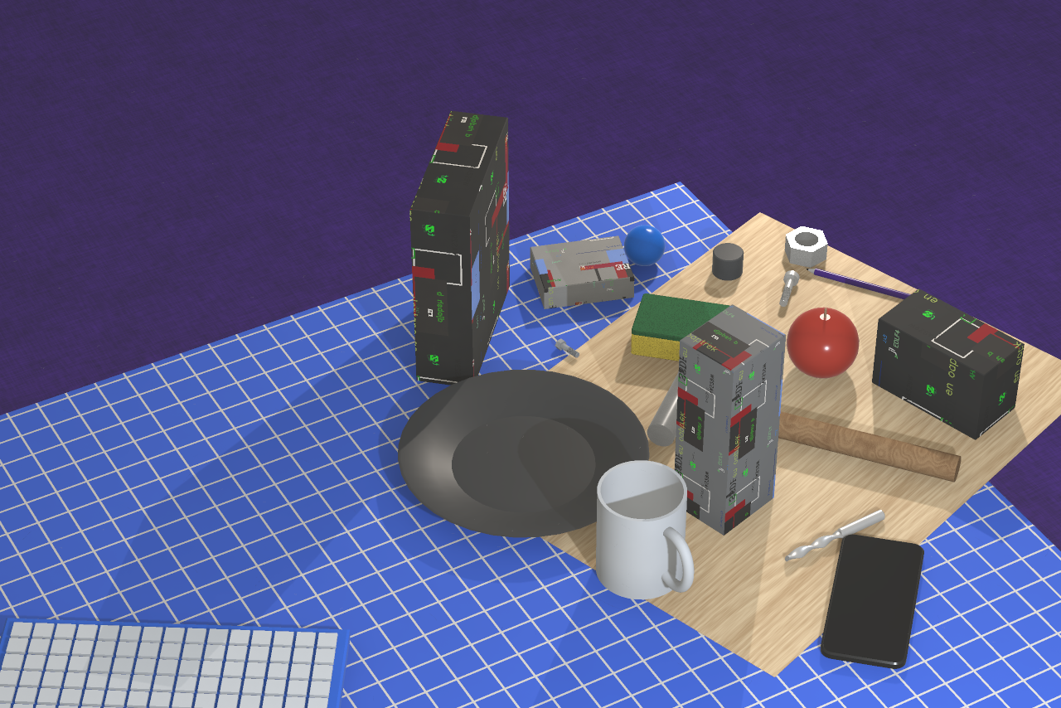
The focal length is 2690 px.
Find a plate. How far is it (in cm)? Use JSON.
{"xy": [517, 451], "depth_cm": 252.0}
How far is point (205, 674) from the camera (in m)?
2.284
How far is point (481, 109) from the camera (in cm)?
436.9
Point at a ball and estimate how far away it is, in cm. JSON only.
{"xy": [644, 245], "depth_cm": 271.5}
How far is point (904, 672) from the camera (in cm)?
230.7
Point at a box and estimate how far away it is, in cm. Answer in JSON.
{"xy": [729, 417], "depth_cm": 234.7}
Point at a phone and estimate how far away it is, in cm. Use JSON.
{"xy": [873, 602], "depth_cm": 236.0}
